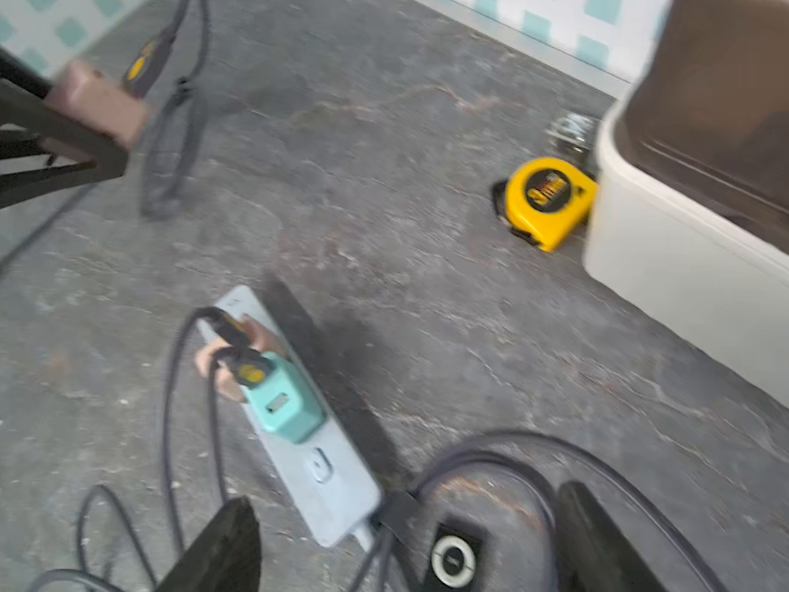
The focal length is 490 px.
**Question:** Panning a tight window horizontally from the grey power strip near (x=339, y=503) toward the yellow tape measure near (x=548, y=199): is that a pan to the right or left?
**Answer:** right

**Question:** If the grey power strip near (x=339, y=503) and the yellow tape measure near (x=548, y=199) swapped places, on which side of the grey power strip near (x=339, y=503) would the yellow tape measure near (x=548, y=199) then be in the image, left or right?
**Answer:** left

